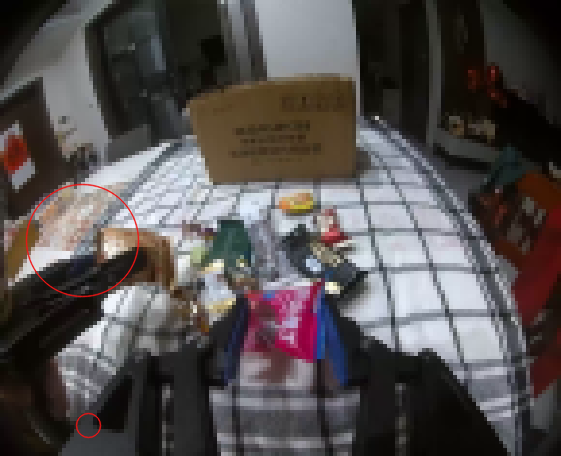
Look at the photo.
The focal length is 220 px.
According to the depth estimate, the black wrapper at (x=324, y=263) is 19 centimeters from the camera.
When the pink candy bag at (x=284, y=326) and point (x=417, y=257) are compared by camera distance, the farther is point (x=417, y=257).
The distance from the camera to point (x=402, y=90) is 229 centimeters.
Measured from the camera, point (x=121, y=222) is 33 centimeters away.
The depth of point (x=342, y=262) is 18 centimeters.
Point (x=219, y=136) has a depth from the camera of 28 centimeters.
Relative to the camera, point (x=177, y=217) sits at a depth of 30 centimeters.
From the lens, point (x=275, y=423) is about 11 centimeters away.
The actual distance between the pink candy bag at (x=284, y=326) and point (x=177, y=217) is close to 27 centimeters.
